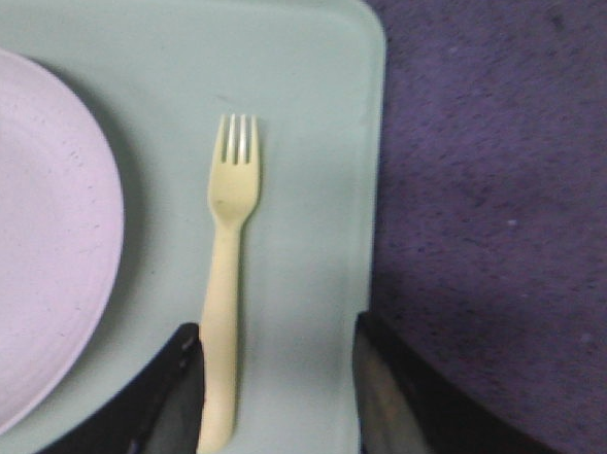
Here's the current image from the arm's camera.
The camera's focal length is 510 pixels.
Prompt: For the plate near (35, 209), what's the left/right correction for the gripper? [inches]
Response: 4.8 inches left.

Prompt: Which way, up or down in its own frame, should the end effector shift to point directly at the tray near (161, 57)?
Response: Up.

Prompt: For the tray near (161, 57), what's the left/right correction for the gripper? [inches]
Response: 2.6 inches left.

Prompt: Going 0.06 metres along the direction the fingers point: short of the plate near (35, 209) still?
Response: Yes.

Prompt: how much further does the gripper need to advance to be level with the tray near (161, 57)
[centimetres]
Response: 19.2 centimetres.

